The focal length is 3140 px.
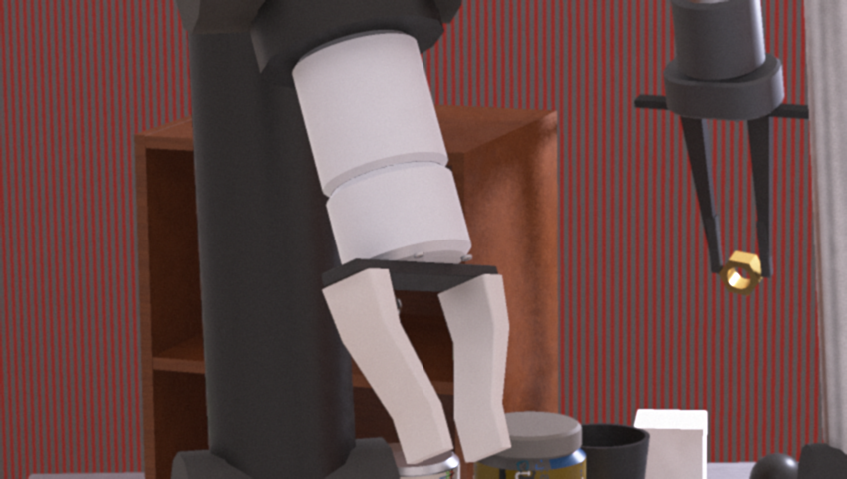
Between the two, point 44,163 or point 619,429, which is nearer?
point 619,429

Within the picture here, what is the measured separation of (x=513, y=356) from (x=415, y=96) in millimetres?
709

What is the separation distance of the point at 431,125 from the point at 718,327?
3.46m

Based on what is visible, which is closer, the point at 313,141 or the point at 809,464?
the point at 313,141

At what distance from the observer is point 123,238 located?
504.7cm

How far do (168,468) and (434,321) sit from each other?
21.0cm

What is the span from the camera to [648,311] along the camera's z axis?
15.804ft

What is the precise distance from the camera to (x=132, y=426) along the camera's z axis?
5.11 m

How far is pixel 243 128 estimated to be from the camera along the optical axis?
1732mm

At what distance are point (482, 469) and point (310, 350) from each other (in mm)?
207

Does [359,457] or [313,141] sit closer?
[313,141]

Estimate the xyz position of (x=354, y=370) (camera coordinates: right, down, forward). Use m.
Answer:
(-0.044, 0.084, 2.012)

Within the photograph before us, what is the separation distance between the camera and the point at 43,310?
16.775ft

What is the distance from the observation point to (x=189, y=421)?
6.931ft

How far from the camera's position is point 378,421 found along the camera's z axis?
7.200 ft

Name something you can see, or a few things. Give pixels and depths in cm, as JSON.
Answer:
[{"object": "nut", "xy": [735, 280], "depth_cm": 218.1}]

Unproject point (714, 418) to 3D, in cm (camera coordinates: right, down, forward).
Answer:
(44.6, 27.5, 482.0)

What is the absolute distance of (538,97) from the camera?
15.752 ft
